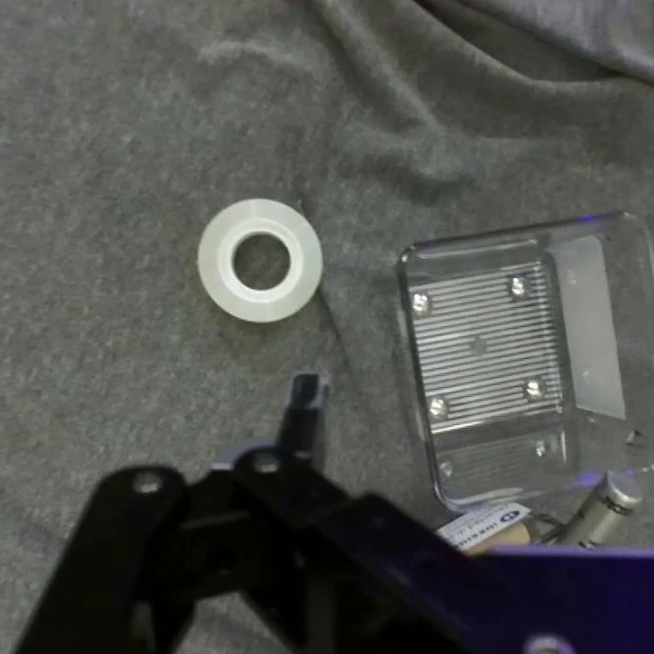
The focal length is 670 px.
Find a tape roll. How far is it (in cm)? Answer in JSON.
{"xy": [257, 216], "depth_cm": 29.1}
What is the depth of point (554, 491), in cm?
33.6
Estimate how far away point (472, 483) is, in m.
0.326
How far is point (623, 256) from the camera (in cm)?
32.2
